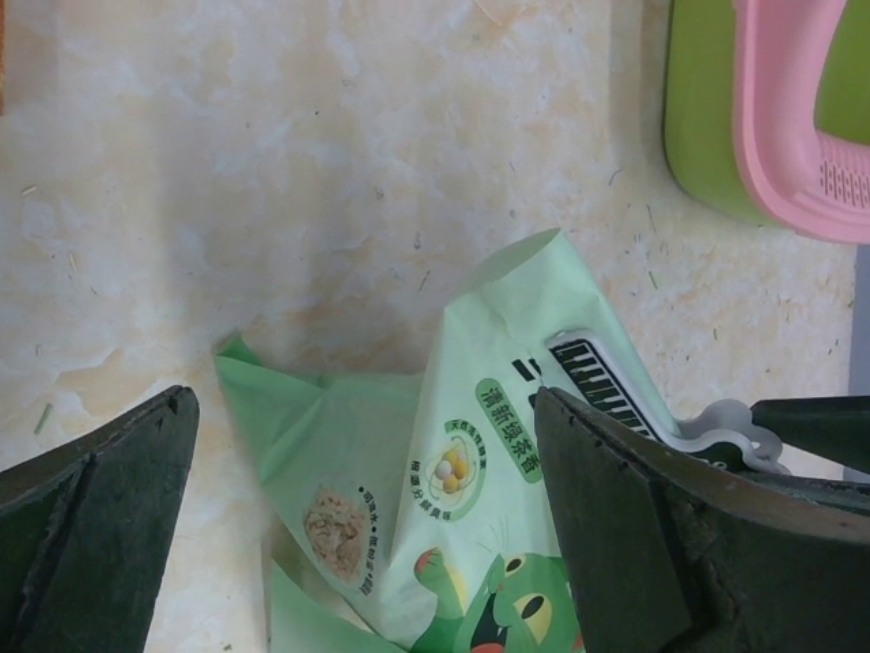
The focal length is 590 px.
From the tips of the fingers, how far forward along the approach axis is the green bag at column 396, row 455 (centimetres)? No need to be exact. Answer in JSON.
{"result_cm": 3}
